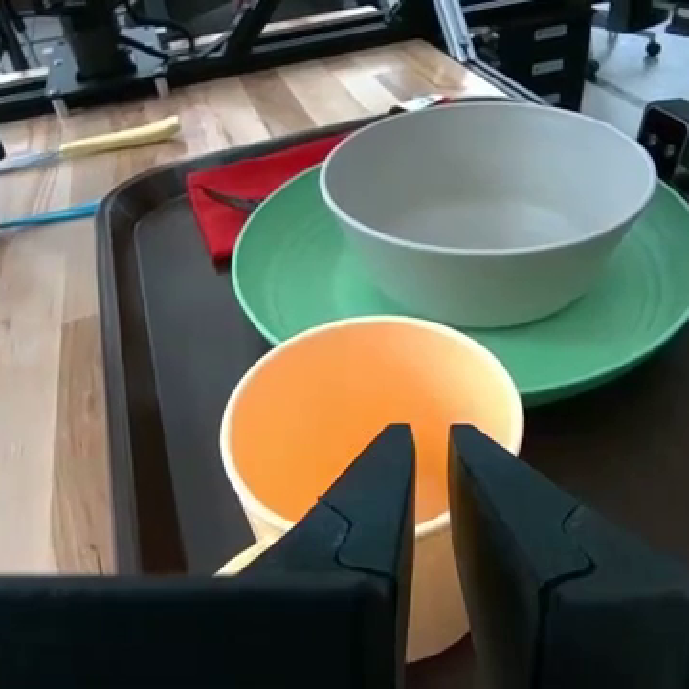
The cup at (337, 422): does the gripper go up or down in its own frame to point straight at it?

down

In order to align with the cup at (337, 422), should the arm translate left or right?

left

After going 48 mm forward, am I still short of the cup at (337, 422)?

yes

